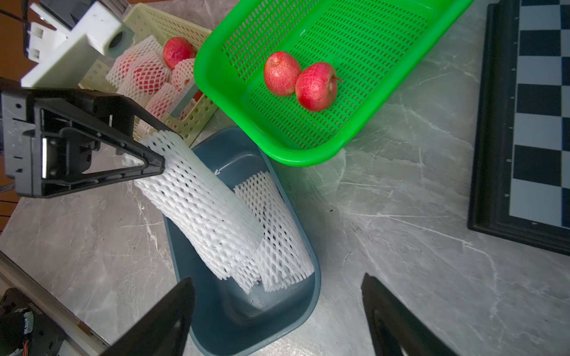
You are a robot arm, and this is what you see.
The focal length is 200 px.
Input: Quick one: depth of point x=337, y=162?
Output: Approx. 29.6 centimeters.
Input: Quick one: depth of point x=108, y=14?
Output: Approx. 16.7 centimeters.
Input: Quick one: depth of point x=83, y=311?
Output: Approx. 35.1 centimeters.
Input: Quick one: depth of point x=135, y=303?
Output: Approx. 32.7 centimeters.
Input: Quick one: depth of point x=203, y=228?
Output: Approx. 19.4 centimeters.
